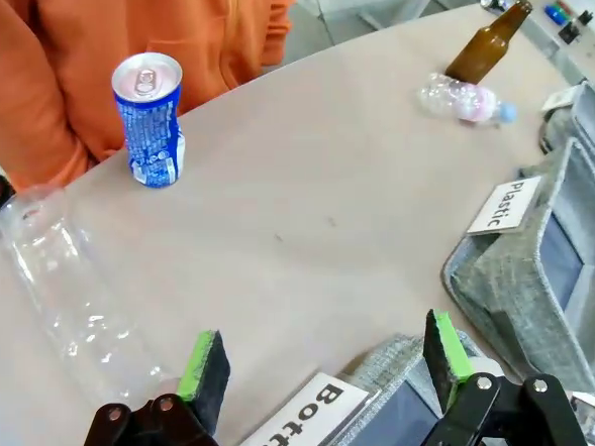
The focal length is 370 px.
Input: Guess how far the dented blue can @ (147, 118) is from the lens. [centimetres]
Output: 24.0
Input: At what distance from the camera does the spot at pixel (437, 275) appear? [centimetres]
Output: 37.7
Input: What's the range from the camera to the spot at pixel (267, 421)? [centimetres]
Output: 28.0
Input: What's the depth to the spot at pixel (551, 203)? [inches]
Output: 12.0
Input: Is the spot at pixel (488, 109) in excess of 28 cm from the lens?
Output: yes
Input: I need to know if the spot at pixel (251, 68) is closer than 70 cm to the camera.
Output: yes
